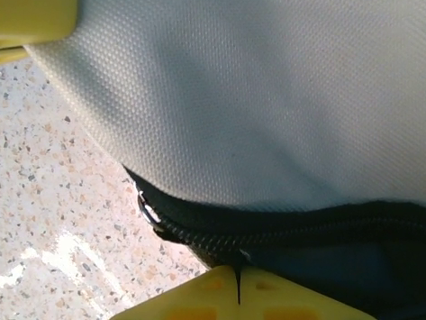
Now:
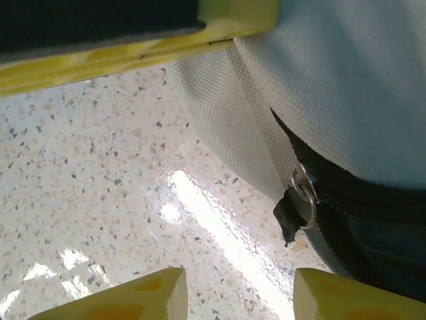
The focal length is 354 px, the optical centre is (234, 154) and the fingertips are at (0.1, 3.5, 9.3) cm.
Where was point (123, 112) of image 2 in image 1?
[33, 105]
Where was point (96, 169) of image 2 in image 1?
[11, 165]
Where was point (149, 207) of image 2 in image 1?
[62, 204]
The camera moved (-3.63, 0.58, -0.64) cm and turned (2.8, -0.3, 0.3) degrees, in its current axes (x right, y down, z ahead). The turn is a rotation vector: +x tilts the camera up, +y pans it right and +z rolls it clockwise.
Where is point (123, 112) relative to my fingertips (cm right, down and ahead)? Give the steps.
Match in image 1: (33, 105)
Lens distortion: small
Corrected for the turn = (33, 105) rotated by (-2.8, 0.3, -0.3) degrees = (36, 124)
Shift in x = 36 - 123 = -87 px
Pixels from centre = 36 - 234 = -198 px
Depth = (focal length · move right - pixels from centre · move ahead) / shift = (354 · (-3.63) - (-198) · (-0.64)) / (-87) = (-1285.02 - 126.72) / (-87) = -1411.74 / (-87) = 16.2 cm
Right of the camera = (x - centre x) · depth / focal length = (123 - 234) · 16.2 / 354 = -5.1 cm
Down from the camera = (y - centre y) · depth / focal length = (112 - 154) · 16.2 / 354 = -1.9 cm
Offset = (right, down, depth) - fingertips = (-5.1, -1.9, 16.2) - (0.1, 3.5, 9.3) = (-5.2, -5.4, 6.9) cm
Between the fingers? no
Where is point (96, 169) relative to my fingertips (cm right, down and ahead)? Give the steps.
Match in image 1: (11, 165)
Lens distortion: small
Corrected for the turn = (11, 165) rotated by (-2.8, 0.3, -0.3) degrees = (13, 183)
Shift in x = 13 - 96 = -83 px
Pixels from centre = 13 - 234 = -221 px
Depth = (focal length · move right - pixels from centre · move ahead) / shift = (354 · (-3.63) - (-221) · (-0.64)) / (-83) = (-1285.02 - 141.44) / (-83) = -1426.46 / (-83) = 17.2 cm
Right of the camera = (x - centre x) · depth / focal length = (96 - 234) · 17.2 / 354 = -6.7 cm
Down from the camera = (y - centre y) · depth / focal length = (169 - 154) · 17.2 / 354 = 0.7 cm
Offset = (right, down, depth) - fingertips = (-6.7, 0.7, 17.2) - (0.1, 3.5, 9.3) = (-6.8, -2.8, 7.9) cm
Between the fingers? no
